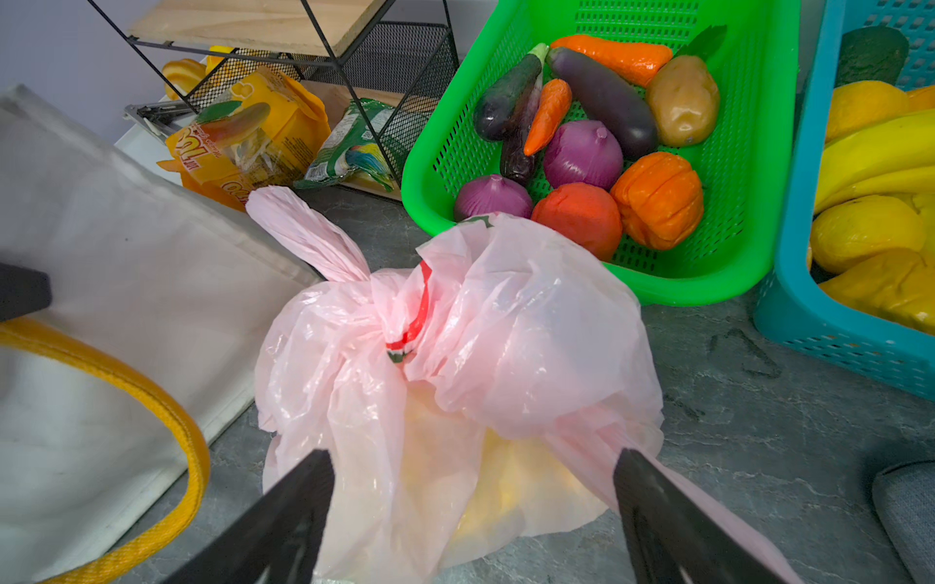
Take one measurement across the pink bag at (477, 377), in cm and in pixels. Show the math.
Real size ≈ 18.5 cm
Edges: (255, 388), (654, 369)
Size in pixels = √((654 − 255)² + (388 − 369)²) = 399 px
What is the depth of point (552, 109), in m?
0.33
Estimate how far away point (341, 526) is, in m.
0.14
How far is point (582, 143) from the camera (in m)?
0.29
